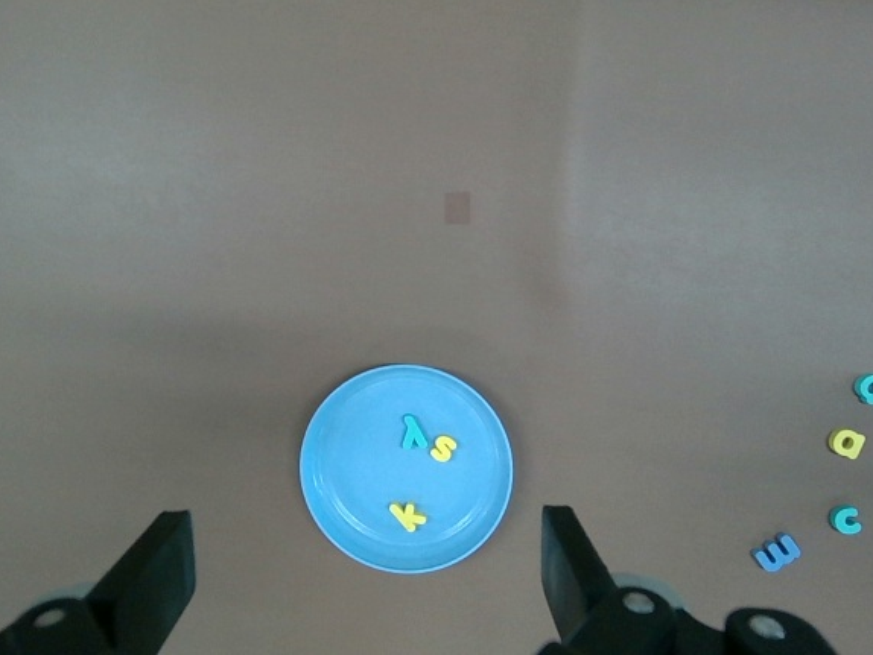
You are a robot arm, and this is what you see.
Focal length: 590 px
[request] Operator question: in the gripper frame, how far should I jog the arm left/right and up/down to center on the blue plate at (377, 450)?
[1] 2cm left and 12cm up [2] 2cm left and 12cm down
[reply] 2
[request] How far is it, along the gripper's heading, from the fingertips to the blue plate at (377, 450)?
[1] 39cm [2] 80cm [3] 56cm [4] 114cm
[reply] 1
